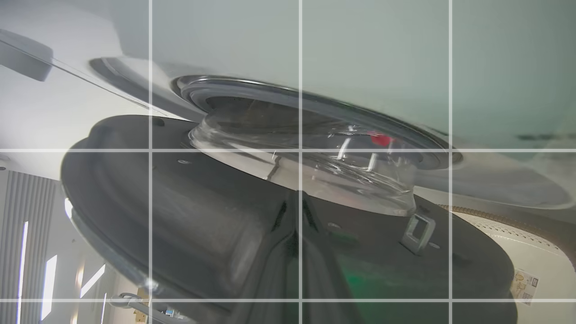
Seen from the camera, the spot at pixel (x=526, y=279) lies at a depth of 38 centimeters.
